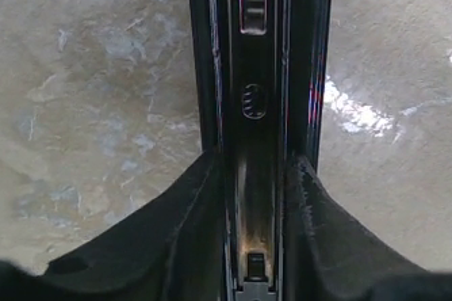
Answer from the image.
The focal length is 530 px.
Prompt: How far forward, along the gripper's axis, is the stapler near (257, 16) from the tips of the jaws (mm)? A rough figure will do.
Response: 7

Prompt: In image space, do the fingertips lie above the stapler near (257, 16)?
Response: no

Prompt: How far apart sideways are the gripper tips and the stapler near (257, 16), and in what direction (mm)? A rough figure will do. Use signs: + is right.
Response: 2

